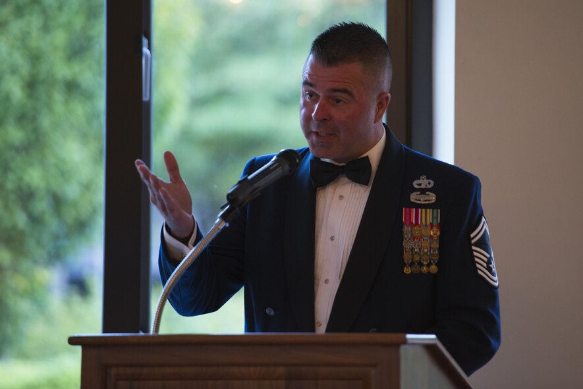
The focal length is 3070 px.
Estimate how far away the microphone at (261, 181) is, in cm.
535.7
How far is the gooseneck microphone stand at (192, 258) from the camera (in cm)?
530.0
